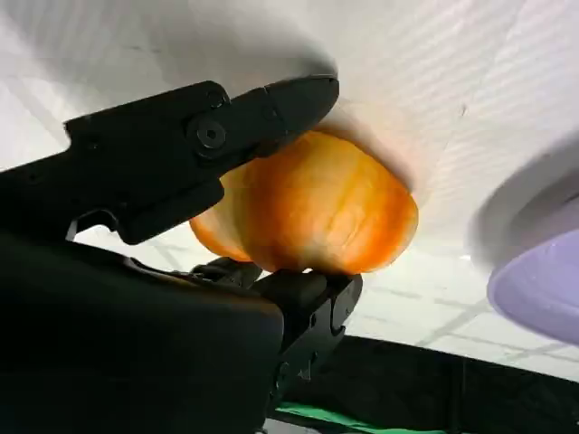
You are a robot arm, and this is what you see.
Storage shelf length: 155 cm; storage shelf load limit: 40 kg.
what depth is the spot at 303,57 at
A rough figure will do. 111 mm
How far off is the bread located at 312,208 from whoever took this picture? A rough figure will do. 111 mm
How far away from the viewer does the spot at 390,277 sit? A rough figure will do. 257 mm
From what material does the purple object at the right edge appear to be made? It appears to be made of plastic.
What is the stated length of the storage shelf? The stated length of the storage shelf is 155 cm.
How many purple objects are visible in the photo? There is one purple object visible.
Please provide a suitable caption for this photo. A black robotic gripper closes around a golden-brown, bread-like item on a pale surface.
